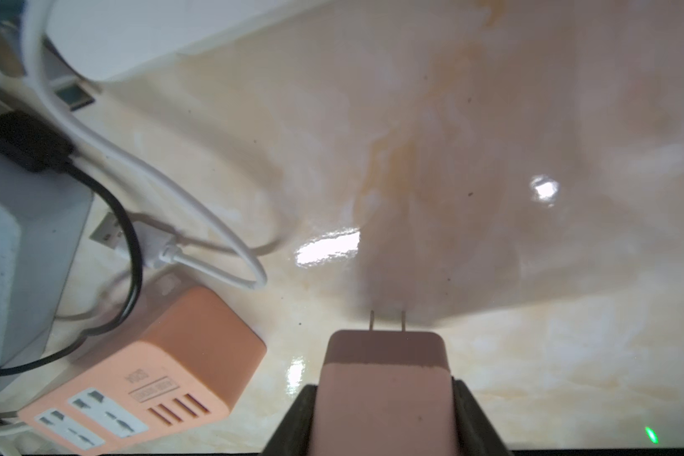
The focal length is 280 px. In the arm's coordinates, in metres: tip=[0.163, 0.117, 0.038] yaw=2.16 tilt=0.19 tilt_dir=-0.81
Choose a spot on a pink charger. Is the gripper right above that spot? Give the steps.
Pink charger: pixel (384, 416)
Going straight down, the gripper lands at: (395, 327)
Error right in the picture ≈ 0.003 m
Error up in the picture ≈ 0.014 m (measured parallel to the ground, though from here the point appears below the landing spot)
Picture right, in the arm's axes = (cos(yaw), sin(yaw)) = (cos(2.16), sin(2.16)) = (-0.556, 0.831)
Picture up, in the arm's axes = (-sin(yaw), cos(yaw)) = (-0.831, -0.556)
Move = error right × picture right + error up × picture up = 0.003 × (-0.556, 0.831) + 0.014 × (-0.831, -0.556) = (-0.013, -0.005) m
Target = tip + move = (0.163, 0.117) + (-0.013, -0.005) = (0.150, 0.112) m
Length of the move = √((-0.013)² + (-0.005)²) = 0.014 m
Lined up (within 0.02 m)? 0.014 < 0.02, so yes
